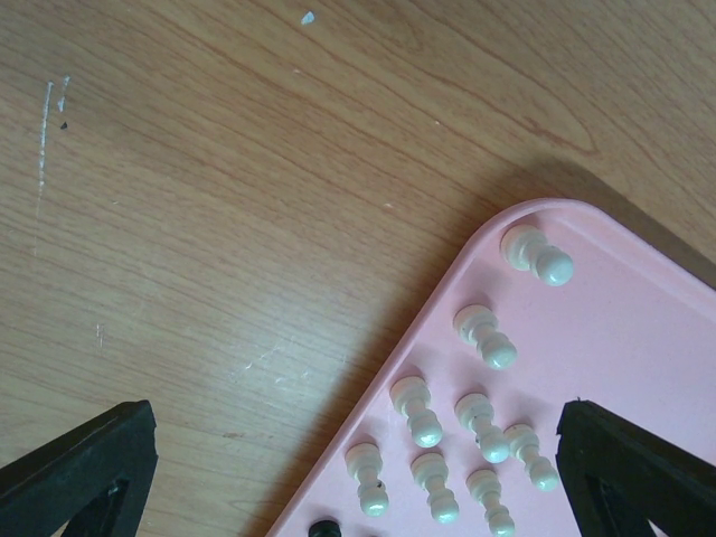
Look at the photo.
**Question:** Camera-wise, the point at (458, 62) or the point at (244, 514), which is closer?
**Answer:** The point at (458, 62)

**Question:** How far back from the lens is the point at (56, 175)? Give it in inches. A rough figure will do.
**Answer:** 5 inches

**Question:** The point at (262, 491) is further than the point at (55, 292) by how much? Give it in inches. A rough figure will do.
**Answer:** 2 inches

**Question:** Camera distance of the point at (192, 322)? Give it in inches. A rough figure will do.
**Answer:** 6 inches

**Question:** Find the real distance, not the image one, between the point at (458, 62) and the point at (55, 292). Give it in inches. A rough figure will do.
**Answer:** 6 inches

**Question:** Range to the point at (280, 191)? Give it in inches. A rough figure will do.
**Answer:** 6 inches

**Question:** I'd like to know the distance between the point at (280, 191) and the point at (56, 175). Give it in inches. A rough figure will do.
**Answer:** 3 inches

